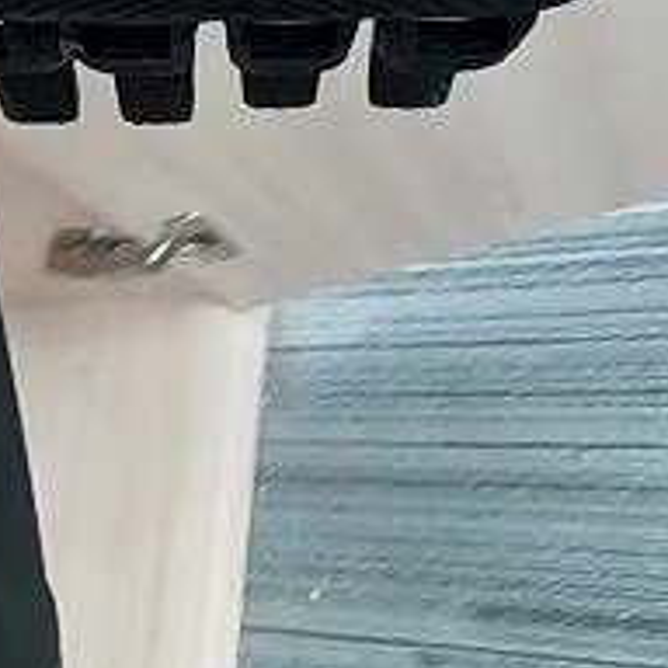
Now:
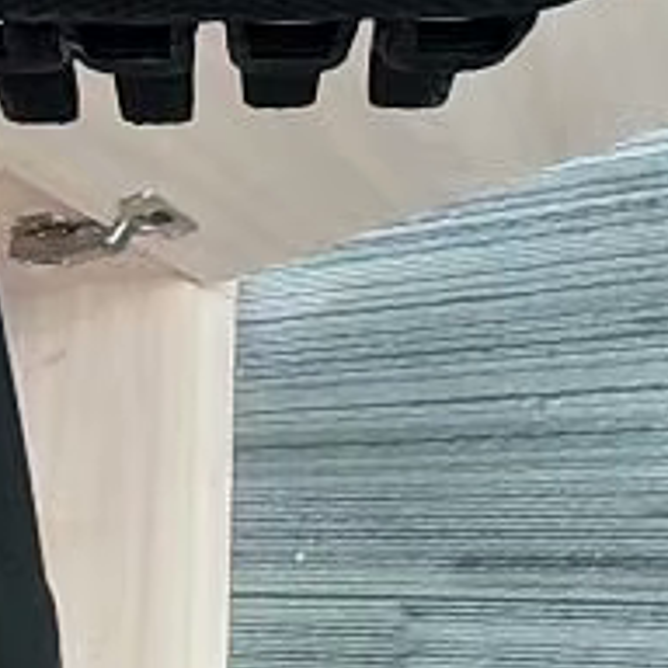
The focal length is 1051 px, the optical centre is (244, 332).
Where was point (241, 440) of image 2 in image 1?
[263, 469]
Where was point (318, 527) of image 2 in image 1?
[335, 565]
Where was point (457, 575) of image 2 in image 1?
[475, 625]
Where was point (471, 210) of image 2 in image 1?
[518, 251]
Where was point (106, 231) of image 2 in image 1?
[145, 250]
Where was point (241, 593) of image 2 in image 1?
[252, 626]
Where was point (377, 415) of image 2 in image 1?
[403, 453]
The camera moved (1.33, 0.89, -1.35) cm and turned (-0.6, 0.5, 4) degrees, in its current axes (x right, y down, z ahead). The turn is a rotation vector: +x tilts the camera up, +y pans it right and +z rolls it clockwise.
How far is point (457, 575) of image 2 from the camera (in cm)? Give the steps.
Same point in image 1: (475, 625)
Lens distortion: small
Without the rotation = (475, 625) rotated by (0.6, -0.5, -4) degrees = (484, 596)
Parallax in x = 484 - 457 = 27 px
Pixels from centre = 484 - 244 = 240 px
Depth = (focal length * move right - pixels from centre * move ahead) / parallax = (1051 * 1.33 - 240 * (-1.35)) / 27 = (1397.83 - (-324)) / 27 = 1721.83 / 27 = 63.8 cm
